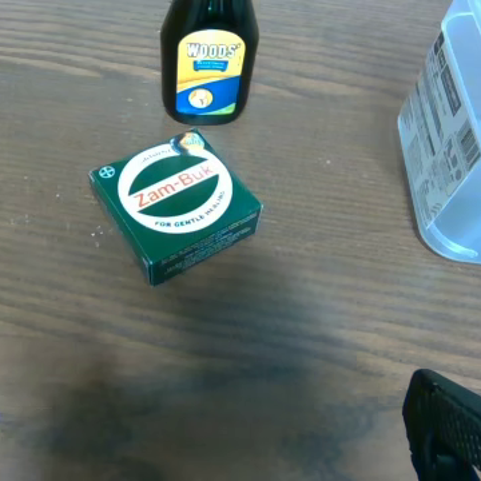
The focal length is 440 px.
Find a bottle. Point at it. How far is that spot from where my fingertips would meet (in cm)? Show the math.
Where the fingertips would meet: pixel (184, 394), depth ≈ 9.5 cm
Bottle: pixel (207, 35), depth ≈ 22.1 cm
Ahead = object depth - fingertip depth = 22.1 - 9.5 = 12.6 cm
Right of the fingertips ≈ 1.1 cm
Down from the fingertips ≈ -13.9 cm
Distance = √(ahead² + right² + down²) = √(12.6² + 1.1² + (-13.9)²) = 18.8 cm
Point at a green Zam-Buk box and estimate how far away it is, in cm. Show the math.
Position in the image: (183, 209)
Opposite edges: (120, 230), (229, 171)
Apparent span = √((229 - 120)² + (230 - 171)²) = 124 px
Real span ≈ 6.3 cm
Distance from the camera = focal length · real span / apparent span = 440 · 6.3 / 124 = 22.4 cm
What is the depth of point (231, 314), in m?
0.208
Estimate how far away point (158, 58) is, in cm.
30.5
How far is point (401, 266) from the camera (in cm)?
22.5
